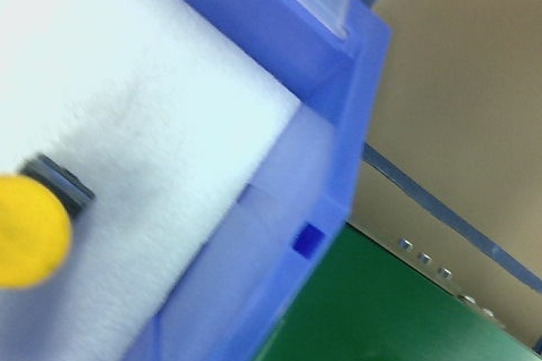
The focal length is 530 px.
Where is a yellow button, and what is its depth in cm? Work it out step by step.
Position in the image: (7, 224)
Edge pixels: (8, 175), (8, 287)
Span in the image = 287 - 175 = 112 px
True span ≈ 3.8 cm
Distance from the camera = focal length · true span / span in the image = 530 · 3.8 / 112 = 18.0 cm
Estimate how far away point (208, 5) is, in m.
0.245
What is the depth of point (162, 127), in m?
0.255
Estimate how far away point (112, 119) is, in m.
0.249
